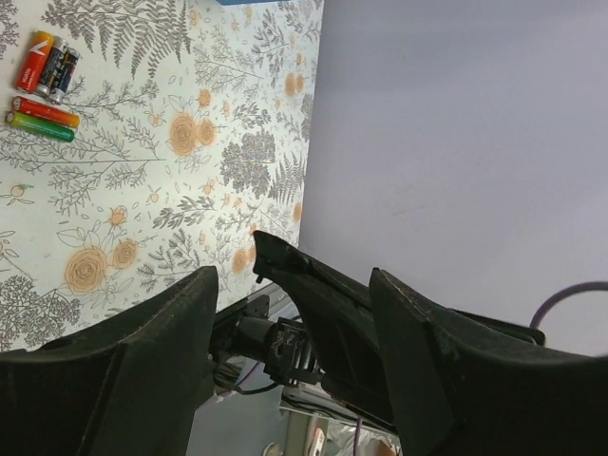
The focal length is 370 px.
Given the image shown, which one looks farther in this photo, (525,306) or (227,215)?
(525,306)

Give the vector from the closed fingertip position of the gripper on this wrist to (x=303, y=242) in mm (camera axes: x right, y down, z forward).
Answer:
(17, 7, 673)

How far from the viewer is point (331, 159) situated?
77.5 centimetres

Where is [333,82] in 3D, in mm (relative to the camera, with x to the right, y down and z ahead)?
(76, -302, 752)

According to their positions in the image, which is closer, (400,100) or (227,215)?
(227,215)

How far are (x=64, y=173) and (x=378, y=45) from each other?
24.69 inches

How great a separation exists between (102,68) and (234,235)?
0.280m

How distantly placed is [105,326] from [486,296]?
2.423 ft

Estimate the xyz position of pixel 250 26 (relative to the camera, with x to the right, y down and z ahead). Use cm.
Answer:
(-6.1, -26.9, 48.4)

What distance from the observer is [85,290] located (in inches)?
12.62

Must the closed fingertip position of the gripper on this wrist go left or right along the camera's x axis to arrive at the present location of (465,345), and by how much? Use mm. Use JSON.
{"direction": "right", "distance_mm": 34}

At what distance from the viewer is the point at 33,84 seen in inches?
9.74

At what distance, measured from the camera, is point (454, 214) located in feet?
2.297

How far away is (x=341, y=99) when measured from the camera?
0.751 metres

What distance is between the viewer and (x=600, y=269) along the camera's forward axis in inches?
24.52

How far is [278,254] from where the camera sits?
0.581 ft

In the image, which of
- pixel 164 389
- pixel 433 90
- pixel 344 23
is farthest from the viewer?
pixel 344 23

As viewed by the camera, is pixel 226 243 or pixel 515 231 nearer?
pixel 226 243

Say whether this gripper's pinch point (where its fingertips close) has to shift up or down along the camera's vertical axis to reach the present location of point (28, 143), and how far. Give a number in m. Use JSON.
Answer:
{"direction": "up", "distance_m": 0.080}

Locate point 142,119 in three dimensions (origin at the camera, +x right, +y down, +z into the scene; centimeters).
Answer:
(-14.5, -10.5, 34.7)

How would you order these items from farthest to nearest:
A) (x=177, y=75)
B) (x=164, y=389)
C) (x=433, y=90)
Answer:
(x=433, y=90)
(x=177, y=75)
(x=164, y=389)

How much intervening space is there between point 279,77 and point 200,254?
308 mm

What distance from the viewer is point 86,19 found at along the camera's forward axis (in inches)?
11.12

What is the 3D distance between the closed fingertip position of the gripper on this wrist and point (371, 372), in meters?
0.083

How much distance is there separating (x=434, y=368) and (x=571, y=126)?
2.345ft

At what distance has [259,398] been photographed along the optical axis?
72.7cm

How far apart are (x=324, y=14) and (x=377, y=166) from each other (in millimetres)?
323
